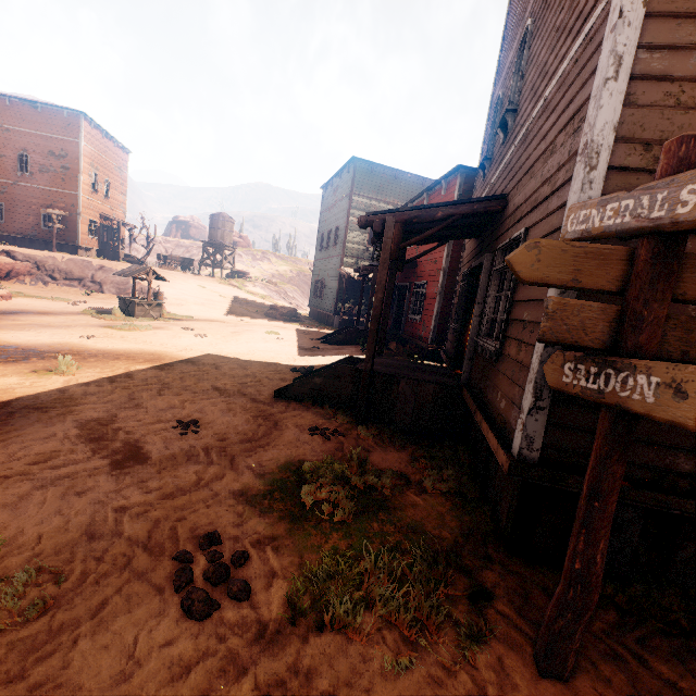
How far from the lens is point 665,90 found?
264 centimetres

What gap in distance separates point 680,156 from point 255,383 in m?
7.53

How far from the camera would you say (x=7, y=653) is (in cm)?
203

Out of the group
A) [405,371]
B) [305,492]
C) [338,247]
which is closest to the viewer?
[305,492]

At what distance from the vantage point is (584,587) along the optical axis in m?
2.09

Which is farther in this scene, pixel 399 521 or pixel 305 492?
pixel 305 492

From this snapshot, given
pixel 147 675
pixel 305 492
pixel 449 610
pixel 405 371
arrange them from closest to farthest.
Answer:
pixel 147 675 < pixel 449 610 < pixel 305 492 < pixel 405 371

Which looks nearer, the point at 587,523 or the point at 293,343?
the point at 587,523

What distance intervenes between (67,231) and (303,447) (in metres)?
34.2

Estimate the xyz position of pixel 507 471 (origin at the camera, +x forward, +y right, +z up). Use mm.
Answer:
(3096, 1417, -1098)

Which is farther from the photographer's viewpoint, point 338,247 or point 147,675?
point 338,247

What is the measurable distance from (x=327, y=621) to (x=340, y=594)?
0.64ft

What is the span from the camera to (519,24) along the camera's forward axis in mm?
7242

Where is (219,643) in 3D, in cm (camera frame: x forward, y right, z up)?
(219, -81, -186)

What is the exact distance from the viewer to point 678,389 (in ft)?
5.08

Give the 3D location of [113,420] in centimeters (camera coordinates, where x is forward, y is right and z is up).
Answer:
(514, -346, -107)

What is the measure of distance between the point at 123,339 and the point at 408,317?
1072 cm

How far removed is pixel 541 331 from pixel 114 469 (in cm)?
445

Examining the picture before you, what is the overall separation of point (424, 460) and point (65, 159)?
36695 millimetres

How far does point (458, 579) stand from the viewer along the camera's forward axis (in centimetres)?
291

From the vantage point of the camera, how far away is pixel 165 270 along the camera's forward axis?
3431 centimetres

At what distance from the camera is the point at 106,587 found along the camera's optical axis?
2.50 metres

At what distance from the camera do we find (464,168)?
11.6m
